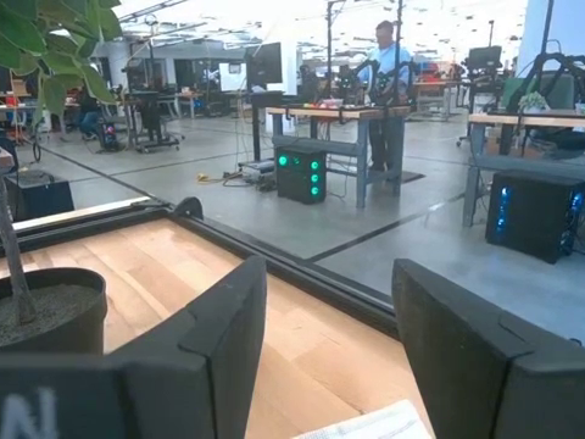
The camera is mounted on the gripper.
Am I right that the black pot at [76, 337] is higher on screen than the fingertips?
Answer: no
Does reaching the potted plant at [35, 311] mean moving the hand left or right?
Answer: left
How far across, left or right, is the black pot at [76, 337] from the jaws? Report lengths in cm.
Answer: 17.7 centimeters left
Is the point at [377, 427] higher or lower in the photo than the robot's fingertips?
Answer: lower
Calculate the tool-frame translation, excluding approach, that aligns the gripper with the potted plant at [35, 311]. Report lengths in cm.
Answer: 22.5 centimeters left, 13.1 centimeters down
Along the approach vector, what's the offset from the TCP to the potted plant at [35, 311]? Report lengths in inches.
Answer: ~7.1 inches
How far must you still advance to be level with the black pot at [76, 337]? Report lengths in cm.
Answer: ~15.1 centimeters
